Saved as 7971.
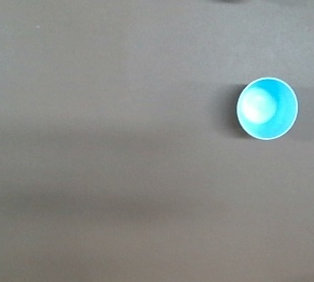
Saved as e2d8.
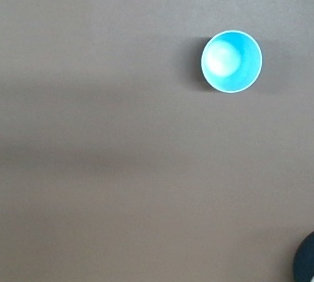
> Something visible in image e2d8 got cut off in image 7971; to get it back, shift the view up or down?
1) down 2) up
1
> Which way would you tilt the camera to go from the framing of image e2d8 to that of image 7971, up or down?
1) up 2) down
1
